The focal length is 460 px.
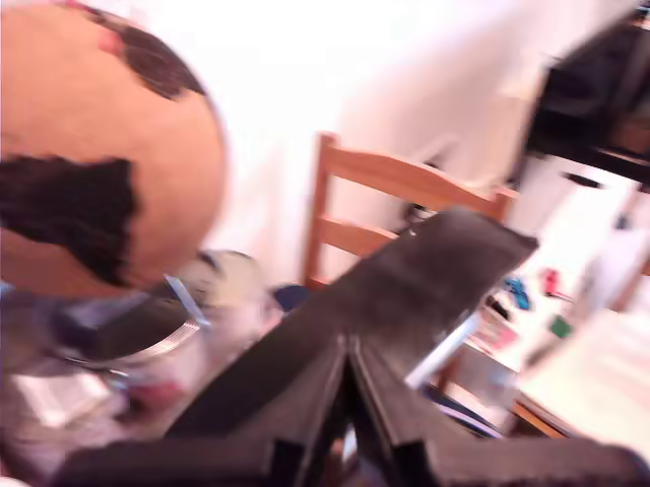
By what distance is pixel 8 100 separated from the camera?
0.292 meters

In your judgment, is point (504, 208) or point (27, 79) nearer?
point (27, 79)

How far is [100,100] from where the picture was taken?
0.305 metres

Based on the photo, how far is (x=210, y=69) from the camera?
615 millimetres

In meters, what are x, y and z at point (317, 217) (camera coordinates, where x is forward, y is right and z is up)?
(0.831, -0.021, 0.045)

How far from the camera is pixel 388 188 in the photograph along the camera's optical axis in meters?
0.738

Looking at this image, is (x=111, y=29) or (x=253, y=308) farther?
(x=253, y=308)

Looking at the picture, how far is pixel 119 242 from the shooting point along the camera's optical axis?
0.339 meters

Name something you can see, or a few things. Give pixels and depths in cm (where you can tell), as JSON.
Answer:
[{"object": "blurred person", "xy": [103, 152], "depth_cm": 30.9}, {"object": "chair", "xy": [396, 194]}]

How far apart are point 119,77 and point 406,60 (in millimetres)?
804

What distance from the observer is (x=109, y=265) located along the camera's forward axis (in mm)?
348

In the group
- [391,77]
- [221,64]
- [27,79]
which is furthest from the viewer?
[391,77]

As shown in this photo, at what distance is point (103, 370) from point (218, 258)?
7.34 inches

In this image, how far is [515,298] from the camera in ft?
4.083

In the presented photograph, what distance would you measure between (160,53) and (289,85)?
0.426m

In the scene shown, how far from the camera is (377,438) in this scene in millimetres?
87

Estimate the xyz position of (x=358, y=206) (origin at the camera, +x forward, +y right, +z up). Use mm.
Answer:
(1119, 71, 88)

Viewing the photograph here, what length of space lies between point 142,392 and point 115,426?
38 millimetres
